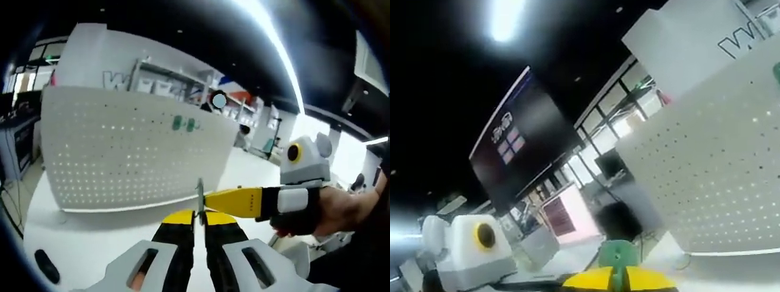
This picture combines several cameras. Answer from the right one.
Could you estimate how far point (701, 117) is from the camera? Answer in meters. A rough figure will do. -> 0.29 meters
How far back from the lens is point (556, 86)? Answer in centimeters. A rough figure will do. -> 355 centimeters
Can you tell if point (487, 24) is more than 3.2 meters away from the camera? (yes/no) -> no
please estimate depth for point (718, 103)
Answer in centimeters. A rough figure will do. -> 25 centimeters
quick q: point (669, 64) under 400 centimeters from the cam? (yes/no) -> yes
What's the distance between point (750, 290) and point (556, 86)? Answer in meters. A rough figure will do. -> 3.71 meters
